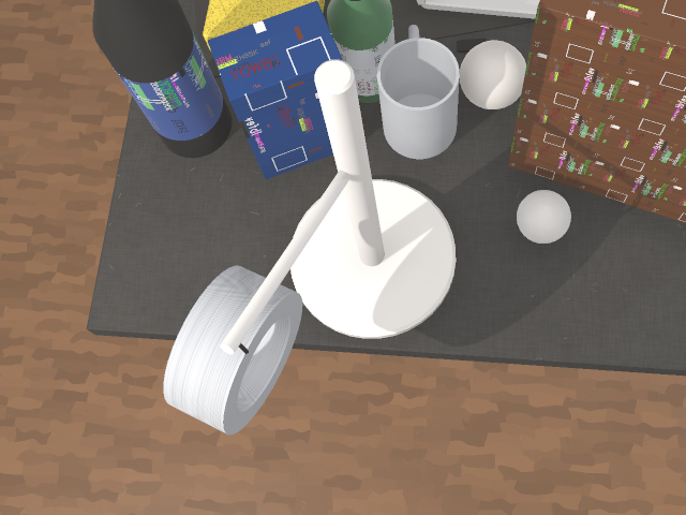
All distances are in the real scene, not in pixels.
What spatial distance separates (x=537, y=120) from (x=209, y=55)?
0.372 m

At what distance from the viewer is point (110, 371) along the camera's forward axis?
69.69 inches

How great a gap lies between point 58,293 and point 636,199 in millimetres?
1353

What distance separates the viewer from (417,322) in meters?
0.802

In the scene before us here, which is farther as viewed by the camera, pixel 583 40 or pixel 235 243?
pixel 235 243

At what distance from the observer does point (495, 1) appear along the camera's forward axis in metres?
0.901

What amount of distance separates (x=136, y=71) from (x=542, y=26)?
337 millimetres

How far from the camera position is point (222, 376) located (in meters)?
0.578

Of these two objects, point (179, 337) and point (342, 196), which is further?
point (342, 196)

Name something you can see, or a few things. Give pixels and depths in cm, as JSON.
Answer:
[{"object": "box", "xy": [279, 86], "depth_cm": 73.0}, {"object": "ball", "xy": [492, 74], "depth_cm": 81.9}, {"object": "mug", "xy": [418, 85], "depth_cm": 87.0}]

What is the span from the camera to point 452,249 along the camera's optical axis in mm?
819

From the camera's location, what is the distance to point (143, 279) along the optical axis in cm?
85.6

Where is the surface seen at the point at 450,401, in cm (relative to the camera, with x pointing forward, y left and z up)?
(168.0, -21.0, -28.1)

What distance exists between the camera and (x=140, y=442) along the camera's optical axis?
5.635 feet

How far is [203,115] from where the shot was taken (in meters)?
0.829

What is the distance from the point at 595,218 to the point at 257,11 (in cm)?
40.2

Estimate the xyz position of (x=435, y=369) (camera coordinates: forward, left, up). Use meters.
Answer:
(1.703, -0.183, -0.221)

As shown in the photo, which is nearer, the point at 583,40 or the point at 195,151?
the point at 583,40
